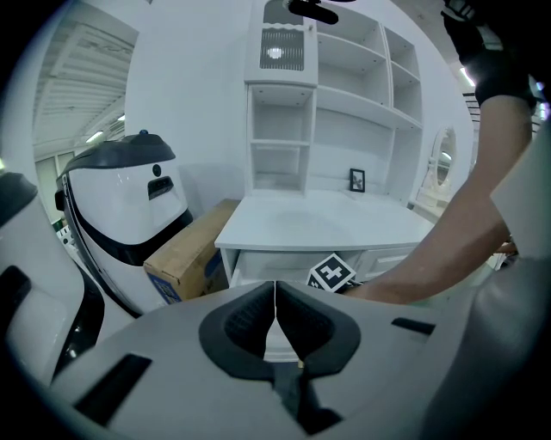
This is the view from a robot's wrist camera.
Input: Who's farther from the camera here, the surface at (272, 222) or the surface at (261, 100)?
A. the surface at (272, 222)
B. the surface at (261, 100)
Output: B.
Input: how far the surface at (261, 100) from the surface at (309, 159)
A. 0.131 metres
B. 0.237 metres
C. 0.427 metres
Output: C.
Input: What's the camera's distance to the surface at (181, 154)?
A. 0.748 metres
B. 0.373 metres
C. 1.501 metres
Output: A.
Input: Would you say the surface at (254, 140) sits under 0.3 metres away from the camera?
A. No
B. Yes
Output: A.
Input: Kindly provide the distance between the surface at (254, 140) and the surface at (249, 131).
A. 0.048 metres
B. 0.024 metres
C. 0.006 metres
D. 0.012 metres
Output: A.
Input: The surface at (272, 222) from the surface at (181, 154), distance?
A. 0.874 metres
B. 0.560 metres
Output: A.
Input: Has the surface at (241, 233) got more than 0.5 metres of space between it and the camera?
A. No
B. Yes
Output: A.
Input: Depth of the surface at (309, 159) from the viewer?
A. 0.132 metres
B. 0.548 metres
C. 0.269 metres
D. 1.120 metres
Output: B.
